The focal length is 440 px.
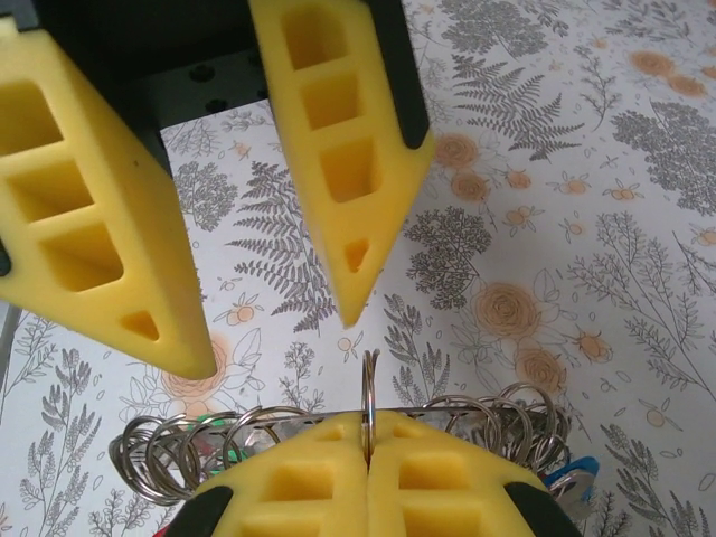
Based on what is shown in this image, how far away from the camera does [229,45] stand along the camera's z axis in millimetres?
111

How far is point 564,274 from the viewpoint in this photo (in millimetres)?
292

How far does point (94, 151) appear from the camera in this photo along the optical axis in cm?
7.0

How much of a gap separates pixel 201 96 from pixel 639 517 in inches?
10.51

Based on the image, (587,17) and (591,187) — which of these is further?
(587,17)

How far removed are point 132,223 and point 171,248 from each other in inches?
0.79

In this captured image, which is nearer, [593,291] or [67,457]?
[67,457]

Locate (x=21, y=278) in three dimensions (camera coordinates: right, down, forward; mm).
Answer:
(-55, 2, 70)

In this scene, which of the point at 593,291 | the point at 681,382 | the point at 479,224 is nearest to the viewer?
the point at 681,382

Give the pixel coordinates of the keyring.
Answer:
(491, 411)

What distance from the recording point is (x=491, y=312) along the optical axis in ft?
0.908

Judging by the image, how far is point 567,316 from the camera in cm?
27.5

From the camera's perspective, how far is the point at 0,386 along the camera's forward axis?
25.5cm

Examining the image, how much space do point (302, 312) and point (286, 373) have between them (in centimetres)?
4.0

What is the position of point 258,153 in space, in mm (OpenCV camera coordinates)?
(-84, -94, 358)

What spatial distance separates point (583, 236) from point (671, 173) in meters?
0.106

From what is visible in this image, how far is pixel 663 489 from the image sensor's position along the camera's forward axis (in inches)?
8.69

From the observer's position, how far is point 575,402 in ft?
0.804
